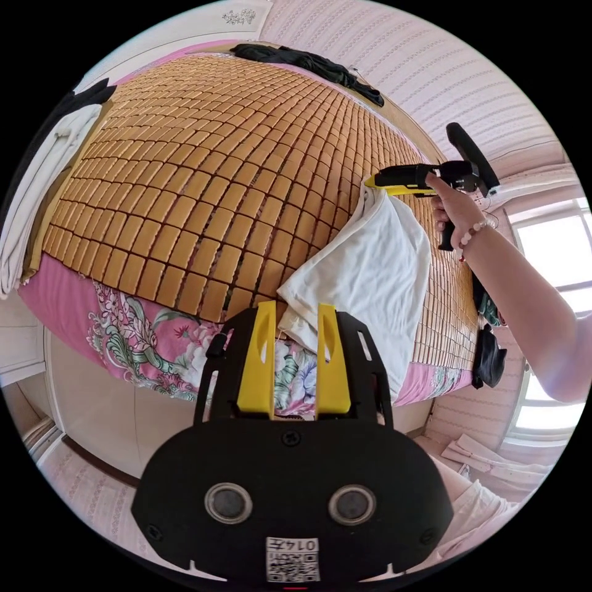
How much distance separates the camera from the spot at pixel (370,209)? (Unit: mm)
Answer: 271
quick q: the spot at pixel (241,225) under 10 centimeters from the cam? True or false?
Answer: false
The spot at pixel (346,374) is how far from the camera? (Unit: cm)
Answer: 7.3
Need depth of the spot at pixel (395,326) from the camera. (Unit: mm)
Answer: 292
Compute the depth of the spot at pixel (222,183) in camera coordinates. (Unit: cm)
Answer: 18.4
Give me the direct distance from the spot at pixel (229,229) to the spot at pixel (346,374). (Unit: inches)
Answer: 7.6
